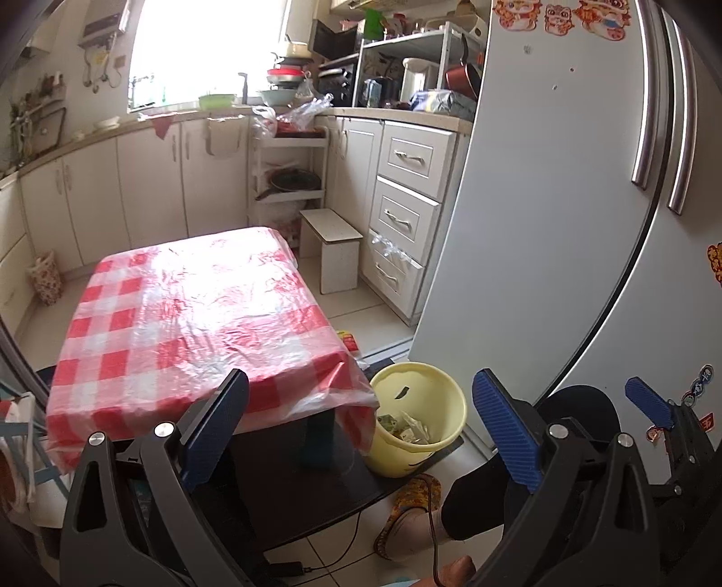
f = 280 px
Given the small stool @ column 336, row 253 and the red checked plastic cloth @ column 190, row 312, return the one closer to the camera.
(A) the red checked plastic cloth
(B) the small stool
(A) the red checked plastic cloth
Given the yellow bin @ column 420, row 425 and the grey fridge @ column 555, row 203, return the one closer to the camera.
(A) the yellow bin
(B) the grey fridge
(B) the grey fridge
Given the point at column 388, row 111 and the point at column 276, row 394, return the one closer to the camera.
(A) the point at column 276, row 394
(B) the point at column 388, row 111
(A) the point at column 276, row 394
